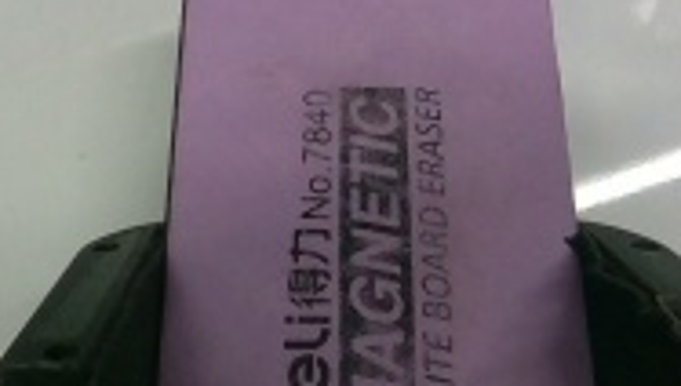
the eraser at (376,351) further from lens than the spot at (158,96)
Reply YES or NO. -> NO
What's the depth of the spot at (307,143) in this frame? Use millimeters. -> 91 mm
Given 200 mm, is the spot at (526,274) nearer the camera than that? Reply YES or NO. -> YES
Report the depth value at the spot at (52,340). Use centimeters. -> 6.7 cm
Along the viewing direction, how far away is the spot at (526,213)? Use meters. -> 0.089 m
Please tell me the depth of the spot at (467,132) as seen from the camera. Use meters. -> 0.092 m
